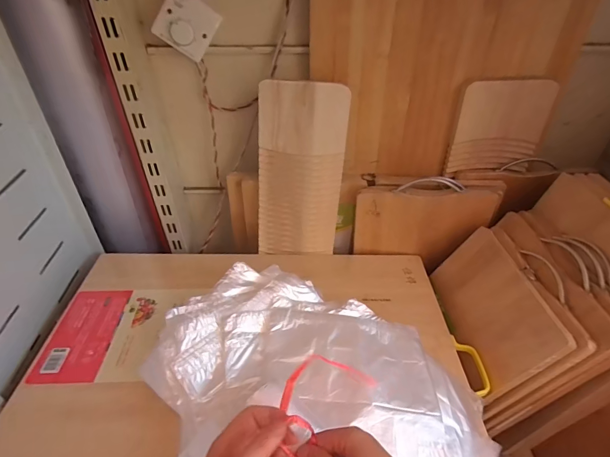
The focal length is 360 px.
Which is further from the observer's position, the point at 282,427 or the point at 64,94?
the point at 64,94

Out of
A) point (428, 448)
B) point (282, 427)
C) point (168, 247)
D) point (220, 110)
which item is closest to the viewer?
point (282, 427)

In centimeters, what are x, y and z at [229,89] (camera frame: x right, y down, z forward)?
(-14.2, -26.2, 68.3)

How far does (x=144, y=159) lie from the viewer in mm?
700

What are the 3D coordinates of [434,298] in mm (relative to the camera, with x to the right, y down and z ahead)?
(238, 129, 663)

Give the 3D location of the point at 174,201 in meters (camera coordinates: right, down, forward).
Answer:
(-0.278, -0.057, 0.770)

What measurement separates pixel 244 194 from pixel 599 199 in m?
0.606

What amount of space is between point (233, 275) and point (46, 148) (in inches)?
15.74

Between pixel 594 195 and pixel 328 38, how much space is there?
0.496 meters

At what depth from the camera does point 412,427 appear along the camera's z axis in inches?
17.52

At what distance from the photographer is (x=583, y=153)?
77.9 centimetres

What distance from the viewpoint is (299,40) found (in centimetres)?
62.1

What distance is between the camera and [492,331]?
0.582 metres

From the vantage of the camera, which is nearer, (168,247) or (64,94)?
(64,94)

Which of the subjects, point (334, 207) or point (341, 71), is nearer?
point (341, 71)

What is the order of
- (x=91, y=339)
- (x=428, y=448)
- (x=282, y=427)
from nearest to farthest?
(x=282, y=427)
(x=428, y=448)
(x=91, y=339)

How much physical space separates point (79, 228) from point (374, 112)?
636 millimetres

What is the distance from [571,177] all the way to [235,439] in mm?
664

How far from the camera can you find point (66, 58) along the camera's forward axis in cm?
61.8

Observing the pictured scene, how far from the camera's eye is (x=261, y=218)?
72.9 centimetres

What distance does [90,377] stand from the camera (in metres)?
0.542

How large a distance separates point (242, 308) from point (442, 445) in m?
0.319

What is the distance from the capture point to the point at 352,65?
635 millimetres
